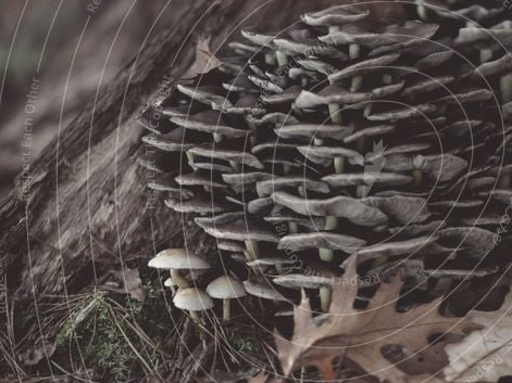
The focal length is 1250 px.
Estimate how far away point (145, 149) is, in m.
0.646
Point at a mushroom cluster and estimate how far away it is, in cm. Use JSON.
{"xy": [360, 153], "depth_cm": 61.0}
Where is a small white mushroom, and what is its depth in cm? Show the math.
Pixel: (178, 264)
Endpoints: (147, 263), (209, 267)
Span in pixels = √((209 - 147)² + (267 - 263)²) = 62 px
Actual span ≈ 3.1 cm
Depth = focal length × actual span / span in pixels = 1250 × 3.1 / 62 = 62.5 cm
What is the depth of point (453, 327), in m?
0.644
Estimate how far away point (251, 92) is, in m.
0.622
